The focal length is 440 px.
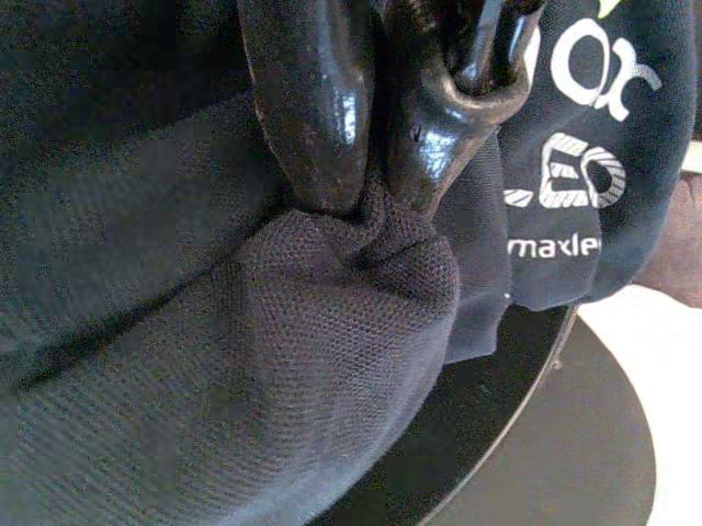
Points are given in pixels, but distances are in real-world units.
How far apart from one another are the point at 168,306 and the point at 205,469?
26 millimetres

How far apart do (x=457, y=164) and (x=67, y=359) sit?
70 millimetres

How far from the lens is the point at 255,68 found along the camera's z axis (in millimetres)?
61

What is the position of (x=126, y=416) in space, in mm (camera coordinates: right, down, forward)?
(-34, 23, 64)

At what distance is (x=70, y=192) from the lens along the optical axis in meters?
0.07

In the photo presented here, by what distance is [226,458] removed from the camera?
62 mm

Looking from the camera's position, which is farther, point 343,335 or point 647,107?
point 647,107

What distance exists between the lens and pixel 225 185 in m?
0.07

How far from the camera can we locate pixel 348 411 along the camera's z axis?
0.07 metres

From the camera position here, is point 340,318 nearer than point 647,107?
Yes

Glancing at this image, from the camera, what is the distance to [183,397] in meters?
0.07

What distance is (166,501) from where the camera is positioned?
0.202 feet

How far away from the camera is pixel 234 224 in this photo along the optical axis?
2.95 inches

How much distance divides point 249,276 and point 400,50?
4.1 cm

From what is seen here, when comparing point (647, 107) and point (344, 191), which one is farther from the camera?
point (647, 107)

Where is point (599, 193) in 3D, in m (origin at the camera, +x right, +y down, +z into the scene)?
(0.096, -0.028, 0.168)

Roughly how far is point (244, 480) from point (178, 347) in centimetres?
2.2
